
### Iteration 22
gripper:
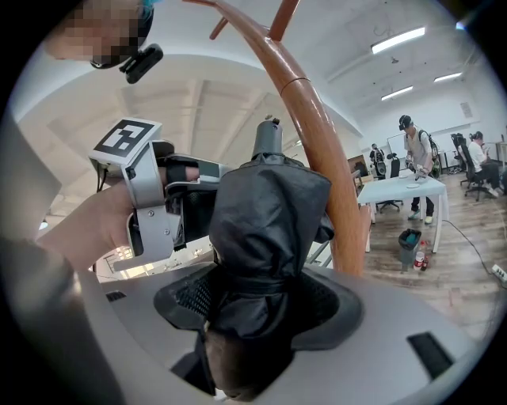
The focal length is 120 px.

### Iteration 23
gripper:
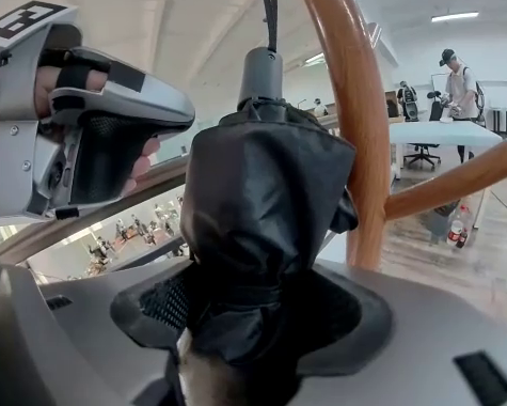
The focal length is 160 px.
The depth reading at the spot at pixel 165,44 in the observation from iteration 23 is 2487 mm.
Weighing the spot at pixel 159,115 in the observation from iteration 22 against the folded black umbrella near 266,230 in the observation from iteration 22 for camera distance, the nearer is the folded black umbrella near 266,230 in the observation from iteration 22.
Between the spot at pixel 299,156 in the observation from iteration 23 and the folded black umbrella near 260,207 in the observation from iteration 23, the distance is 30 mm.
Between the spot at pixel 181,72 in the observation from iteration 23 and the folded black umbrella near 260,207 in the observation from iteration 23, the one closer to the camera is the folded black umbrella near 260,207 in the observation from iteration 23.
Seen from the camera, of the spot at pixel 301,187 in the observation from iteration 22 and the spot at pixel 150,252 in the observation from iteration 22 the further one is the spot at pixel 150,252 in the observation from iteration 22.
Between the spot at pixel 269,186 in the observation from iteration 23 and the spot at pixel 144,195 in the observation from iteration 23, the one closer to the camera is the spot at pixel 269,186 in the observation from iteration 23.
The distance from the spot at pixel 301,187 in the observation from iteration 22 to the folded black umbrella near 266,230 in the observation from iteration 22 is 36 mm.
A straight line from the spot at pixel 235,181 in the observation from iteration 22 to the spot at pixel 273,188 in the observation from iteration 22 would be 30 mm long.
